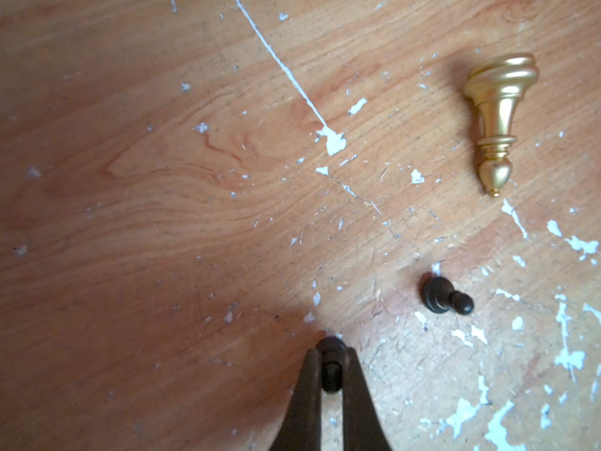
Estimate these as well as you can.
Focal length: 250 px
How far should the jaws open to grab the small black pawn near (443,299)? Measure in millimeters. Maybe 13 millimeters.
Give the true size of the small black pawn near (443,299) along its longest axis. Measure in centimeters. 2.1 centimeters end to end.
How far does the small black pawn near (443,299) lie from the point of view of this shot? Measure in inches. I'd estimate 4.3 inches.
